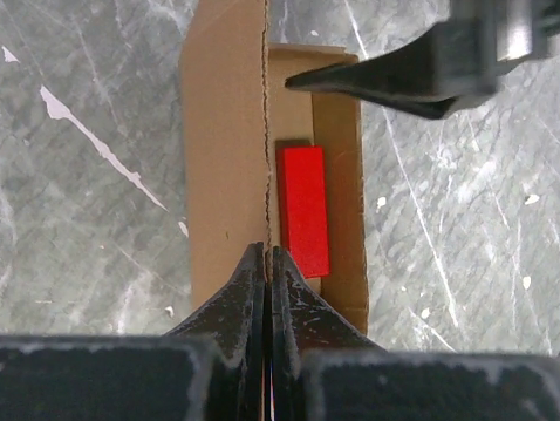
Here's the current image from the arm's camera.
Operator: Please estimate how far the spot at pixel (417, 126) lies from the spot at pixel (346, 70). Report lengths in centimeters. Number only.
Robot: 17.4
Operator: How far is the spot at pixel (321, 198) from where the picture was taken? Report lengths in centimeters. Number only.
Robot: 30.6
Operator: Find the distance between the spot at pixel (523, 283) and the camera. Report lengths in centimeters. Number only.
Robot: 39.3
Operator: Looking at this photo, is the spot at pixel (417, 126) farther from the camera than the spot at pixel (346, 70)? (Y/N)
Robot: Y
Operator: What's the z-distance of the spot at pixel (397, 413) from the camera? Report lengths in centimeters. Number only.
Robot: 3.2
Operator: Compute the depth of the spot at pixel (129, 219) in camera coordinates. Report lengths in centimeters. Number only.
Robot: 28.1
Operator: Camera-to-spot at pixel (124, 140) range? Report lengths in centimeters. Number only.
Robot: 27.9
